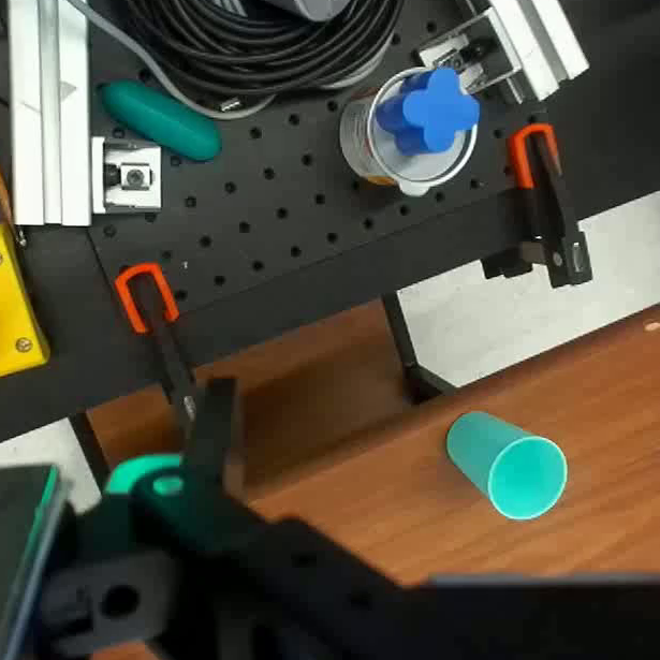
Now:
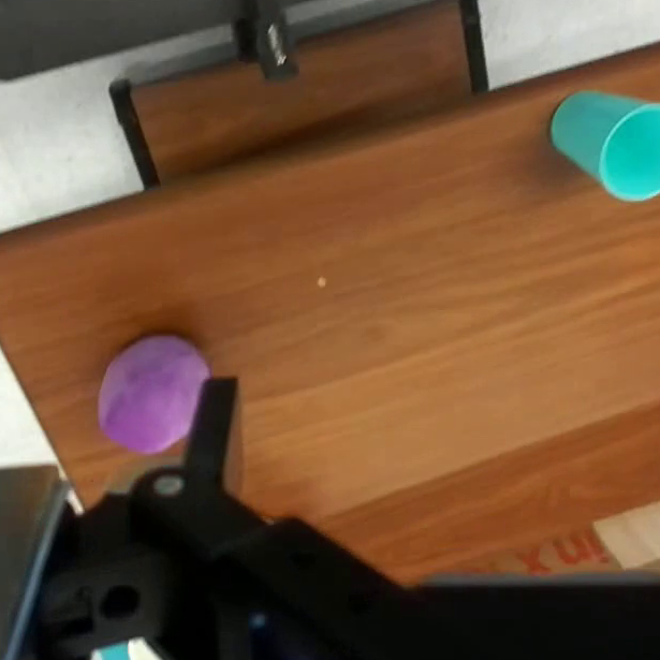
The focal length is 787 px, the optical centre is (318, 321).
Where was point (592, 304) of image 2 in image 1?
hidden
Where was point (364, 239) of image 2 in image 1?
hidden
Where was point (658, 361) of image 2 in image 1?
hidden
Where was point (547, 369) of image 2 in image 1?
out of view
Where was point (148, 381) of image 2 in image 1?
out of view
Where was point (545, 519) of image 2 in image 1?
out of view
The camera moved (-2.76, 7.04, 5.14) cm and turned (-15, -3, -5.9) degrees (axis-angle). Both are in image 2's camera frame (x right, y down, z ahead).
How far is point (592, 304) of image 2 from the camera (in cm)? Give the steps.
In image 1: hidden, so can't triangulate
Depth: about 52.2 cm
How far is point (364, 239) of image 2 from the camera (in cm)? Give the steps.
In image 1: hidden, so can't triangulate
Depth: about 47.1 cm
